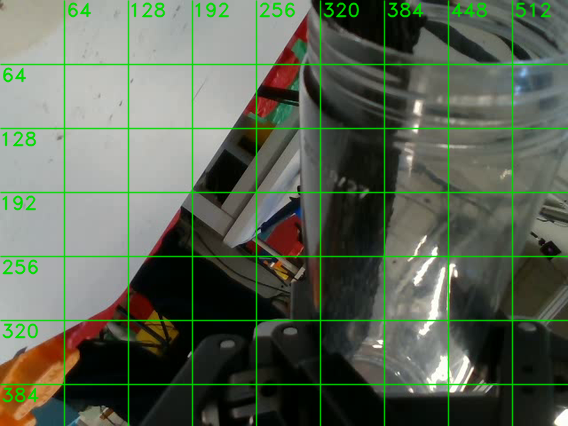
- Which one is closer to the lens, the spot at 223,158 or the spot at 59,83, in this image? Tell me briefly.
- Should be the spot at 59,83.
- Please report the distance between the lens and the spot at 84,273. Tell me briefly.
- Estimated at 0.518 m.
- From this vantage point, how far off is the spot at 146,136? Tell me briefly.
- I'd say 0.442 m.
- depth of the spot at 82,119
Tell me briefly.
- The depth is 0.340 m.
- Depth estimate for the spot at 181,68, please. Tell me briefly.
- The spot at 181,68 sits about 0.421 m away.
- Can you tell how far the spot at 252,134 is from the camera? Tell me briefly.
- It's about 2.221 m away.
